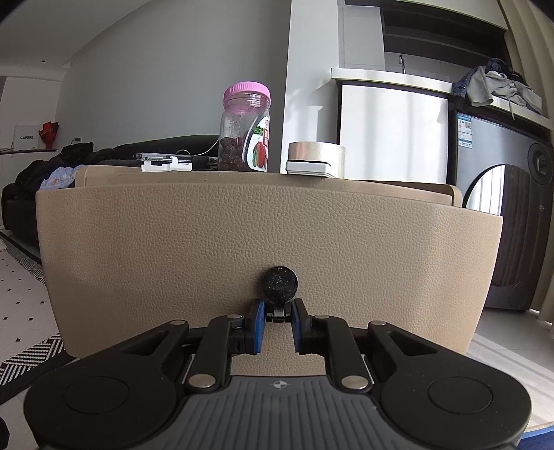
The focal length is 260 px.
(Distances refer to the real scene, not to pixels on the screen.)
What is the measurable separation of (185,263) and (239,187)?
0.053m

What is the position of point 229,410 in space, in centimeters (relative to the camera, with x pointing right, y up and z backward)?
(-1.0, -3.4, -4.5)

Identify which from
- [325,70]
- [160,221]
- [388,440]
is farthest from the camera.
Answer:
[325,70]

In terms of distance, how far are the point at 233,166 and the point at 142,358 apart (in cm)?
25.7

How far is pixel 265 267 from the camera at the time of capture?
0.467 feet

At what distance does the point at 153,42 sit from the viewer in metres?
1.700

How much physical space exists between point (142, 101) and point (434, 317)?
260.2 centimetres

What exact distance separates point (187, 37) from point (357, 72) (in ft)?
5.734

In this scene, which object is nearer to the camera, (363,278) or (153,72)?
(363,278)

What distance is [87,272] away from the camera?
0.139 m

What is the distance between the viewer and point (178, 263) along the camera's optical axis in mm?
140

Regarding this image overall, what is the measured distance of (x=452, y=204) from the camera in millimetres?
245

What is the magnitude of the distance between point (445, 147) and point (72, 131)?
3.911 metres

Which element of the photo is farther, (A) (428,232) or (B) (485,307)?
(B) (485,307)

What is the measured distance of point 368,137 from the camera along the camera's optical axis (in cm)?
90.2

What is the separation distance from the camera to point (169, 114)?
181.6 centimetres

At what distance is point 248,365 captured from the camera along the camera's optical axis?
15.6 cm

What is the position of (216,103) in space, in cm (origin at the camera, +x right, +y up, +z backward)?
(-45.6, 105.9, -167.4)

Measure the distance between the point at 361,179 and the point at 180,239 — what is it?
0.937 m

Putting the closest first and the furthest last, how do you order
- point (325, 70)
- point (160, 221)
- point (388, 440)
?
point (388, 440) → point (160, 221) → point (325, 70)

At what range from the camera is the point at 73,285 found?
0.459 feet

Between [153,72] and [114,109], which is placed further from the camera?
[114,109]

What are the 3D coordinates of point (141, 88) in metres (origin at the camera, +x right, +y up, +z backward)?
(-1.282, 1.483, -1.857)
